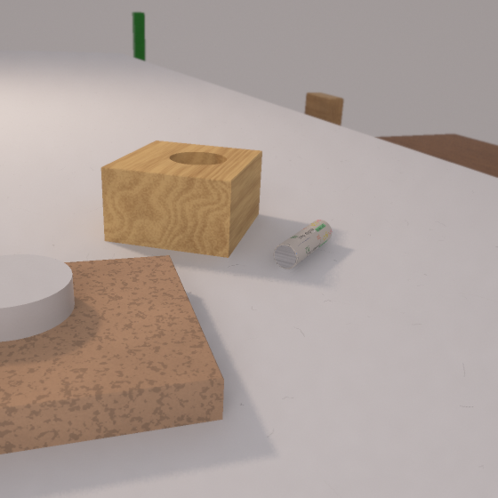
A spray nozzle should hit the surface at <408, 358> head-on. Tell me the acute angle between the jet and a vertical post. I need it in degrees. 0
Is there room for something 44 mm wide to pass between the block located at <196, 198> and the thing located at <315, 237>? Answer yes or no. No.
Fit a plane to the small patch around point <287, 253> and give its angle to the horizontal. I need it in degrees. 90
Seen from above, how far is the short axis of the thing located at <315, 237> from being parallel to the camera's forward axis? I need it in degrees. 61
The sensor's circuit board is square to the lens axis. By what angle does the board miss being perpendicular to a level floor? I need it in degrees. 22
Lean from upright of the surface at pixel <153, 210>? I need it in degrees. 0
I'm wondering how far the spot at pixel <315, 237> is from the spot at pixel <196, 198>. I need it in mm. 71
